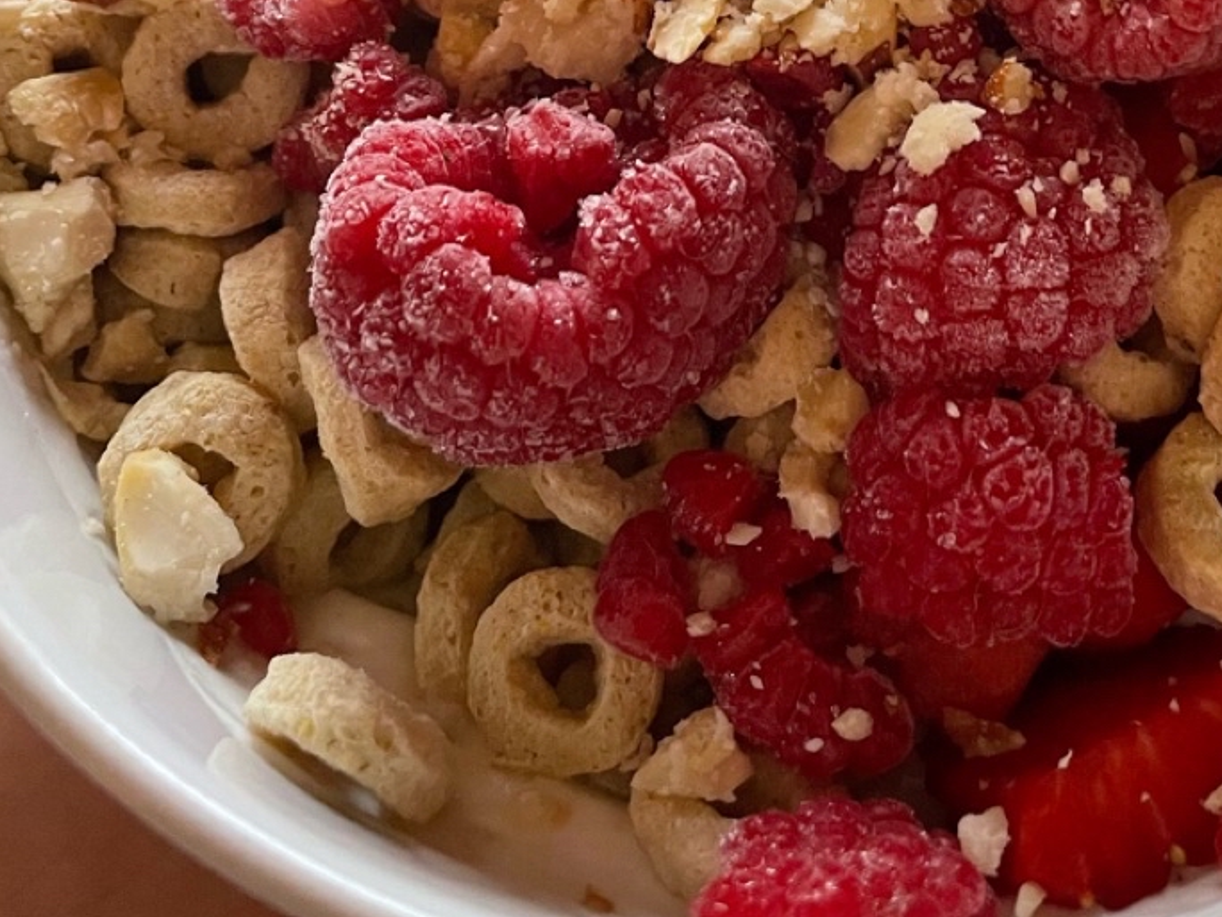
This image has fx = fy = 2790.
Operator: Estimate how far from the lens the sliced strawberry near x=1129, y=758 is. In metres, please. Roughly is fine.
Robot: 0.15 m
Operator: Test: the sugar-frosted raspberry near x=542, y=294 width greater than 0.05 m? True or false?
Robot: false
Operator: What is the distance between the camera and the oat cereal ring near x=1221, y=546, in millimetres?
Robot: 154 mm
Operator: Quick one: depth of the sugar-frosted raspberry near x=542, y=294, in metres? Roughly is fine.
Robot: 0.15 m
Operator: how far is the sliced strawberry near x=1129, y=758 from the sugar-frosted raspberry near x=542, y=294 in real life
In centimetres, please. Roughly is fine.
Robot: 4 cm
